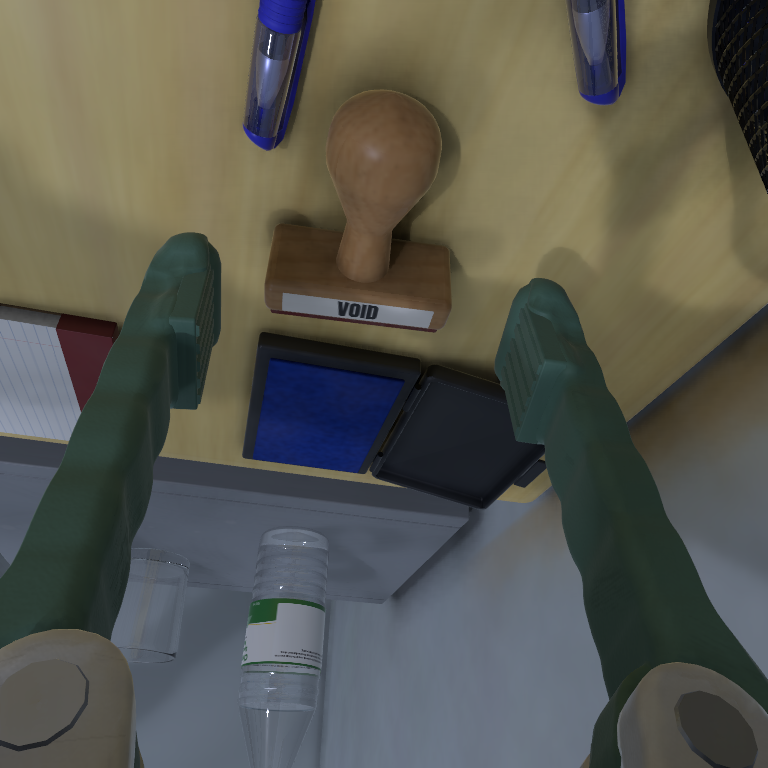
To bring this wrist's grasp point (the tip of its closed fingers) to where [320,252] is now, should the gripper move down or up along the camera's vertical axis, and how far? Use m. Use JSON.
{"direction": "up", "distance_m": 0.023}

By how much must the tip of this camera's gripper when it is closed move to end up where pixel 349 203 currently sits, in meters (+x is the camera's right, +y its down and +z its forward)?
(-0.005, -0.030, -0.004)

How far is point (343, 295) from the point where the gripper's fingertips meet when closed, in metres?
0.026

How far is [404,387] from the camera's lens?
28.0 cm

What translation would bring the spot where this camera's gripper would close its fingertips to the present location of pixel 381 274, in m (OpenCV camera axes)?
(0.004, -0.015, 0.026)

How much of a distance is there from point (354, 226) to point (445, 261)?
42 mm

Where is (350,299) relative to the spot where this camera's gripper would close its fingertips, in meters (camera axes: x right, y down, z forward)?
(-0.006, -0.007, 0.024)

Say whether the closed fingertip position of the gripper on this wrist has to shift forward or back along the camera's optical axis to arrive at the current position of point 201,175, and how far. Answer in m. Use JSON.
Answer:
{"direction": "forward", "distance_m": 0.021}

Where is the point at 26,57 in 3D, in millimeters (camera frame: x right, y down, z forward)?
(-96, -88, 166)

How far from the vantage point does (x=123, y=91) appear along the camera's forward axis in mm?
173

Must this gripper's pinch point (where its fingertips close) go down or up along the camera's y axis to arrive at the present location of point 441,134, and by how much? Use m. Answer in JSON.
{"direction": "up", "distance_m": 0.053}

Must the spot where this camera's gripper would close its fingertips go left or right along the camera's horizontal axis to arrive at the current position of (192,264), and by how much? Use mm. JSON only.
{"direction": "left", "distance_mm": 42}

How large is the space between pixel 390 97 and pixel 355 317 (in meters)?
0.072

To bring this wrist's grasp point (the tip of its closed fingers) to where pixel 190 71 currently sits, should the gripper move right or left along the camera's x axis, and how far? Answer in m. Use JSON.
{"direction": "left", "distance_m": 0.048}

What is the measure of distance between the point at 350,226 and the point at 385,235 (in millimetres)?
11

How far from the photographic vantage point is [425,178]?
164 mm

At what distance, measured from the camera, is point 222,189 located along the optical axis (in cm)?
20.1

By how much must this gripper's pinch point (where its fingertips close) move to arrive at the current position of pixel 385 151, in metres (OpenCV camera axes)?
(0.005, -0.038, -0.021)

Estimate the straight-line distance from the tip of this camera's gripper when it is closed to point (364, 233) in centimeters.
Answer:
2.6

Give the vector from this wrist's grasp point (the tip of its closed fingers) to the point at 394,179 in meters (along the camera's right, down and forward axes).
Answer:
(0.008, -0.032, -0.017)
